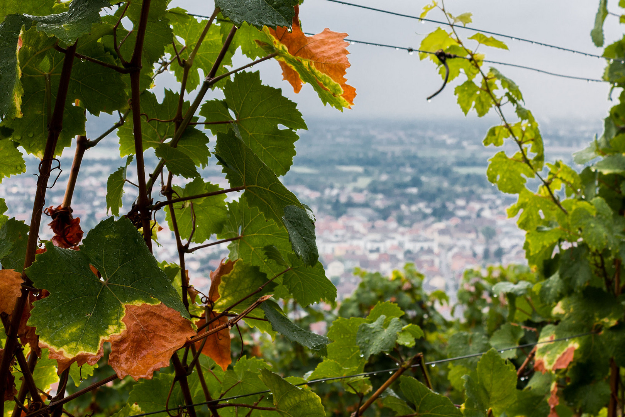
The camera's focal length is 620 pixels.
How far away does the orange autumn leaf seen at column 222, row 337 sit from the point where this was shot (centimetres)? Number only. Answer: 77.9
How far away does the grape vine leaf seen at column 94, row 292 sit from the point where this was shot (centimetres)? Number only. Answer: 55.4
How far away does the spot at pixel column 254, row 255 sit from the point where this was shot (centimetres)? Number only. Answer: 84.7
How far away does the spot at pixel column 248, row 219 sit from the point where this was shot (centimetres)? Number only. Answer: 83.4
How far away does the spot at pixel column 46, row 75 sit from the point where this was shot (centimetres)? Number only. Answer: 65.2
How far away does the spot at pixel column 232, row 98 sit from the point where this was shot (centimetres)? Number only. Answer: 79.1
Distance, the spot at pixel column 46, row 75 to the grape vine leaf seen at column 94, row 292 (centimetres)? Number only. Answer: 24.9
